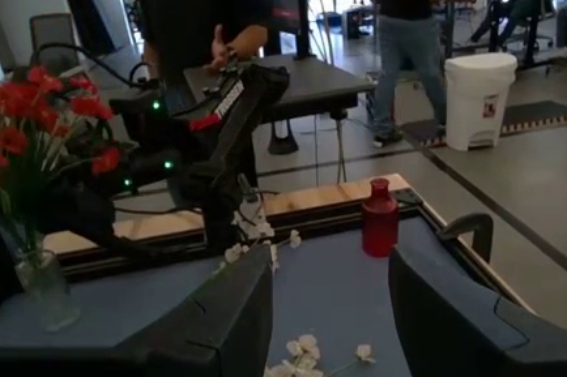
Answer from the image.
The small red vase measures 54mm across.
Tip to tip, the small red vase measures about 129mm.
